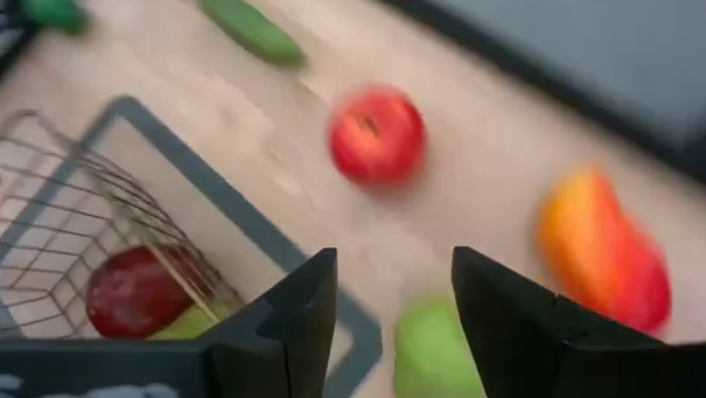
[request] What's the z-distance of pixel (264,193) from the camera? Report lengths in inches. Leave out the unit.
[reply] 14.5
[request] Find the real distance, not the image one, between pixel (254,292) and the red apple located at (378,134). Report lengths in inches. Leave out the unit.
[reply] 7.4
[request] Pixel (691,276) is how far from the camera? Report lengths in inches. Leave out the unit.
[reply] 10.4
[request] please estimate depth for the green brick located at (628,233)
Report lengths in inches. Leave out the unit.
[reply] no green brick in view
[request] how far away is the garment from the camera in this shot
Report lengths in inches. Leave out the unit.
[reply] not visible
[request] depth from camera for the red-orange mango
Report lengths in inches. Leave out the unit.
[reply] 9.4
